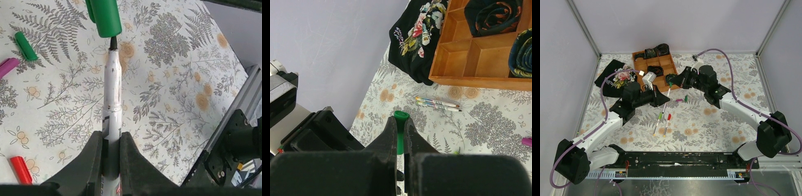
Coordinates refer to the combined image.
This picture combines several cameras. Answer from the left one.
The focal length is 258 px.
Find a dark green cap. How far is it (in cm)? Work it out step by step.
Location: (26, 45)
Opposite edges: (16, 33), (33, 60)
Size in the image = √((33 − 16)² + (60 − 33)²) = 32 px
Real size ≈ 4.2 cm
Depth = focal length × real size / size in the image = 258 × 4.2 / 32 = 33.9 cm
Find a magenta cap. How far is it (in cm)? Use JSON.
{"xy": [2, 69], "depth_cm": 31.3}
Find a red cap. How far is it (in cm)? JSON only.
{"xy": [21, 169], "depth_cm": 29.5}
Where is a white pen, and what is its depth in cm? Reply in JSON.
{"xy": [113, 88], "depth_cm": 11.8}
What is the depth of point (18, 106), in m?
0.322
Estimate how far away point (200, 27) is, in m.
0.615
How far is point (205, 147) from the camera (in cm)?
51.1
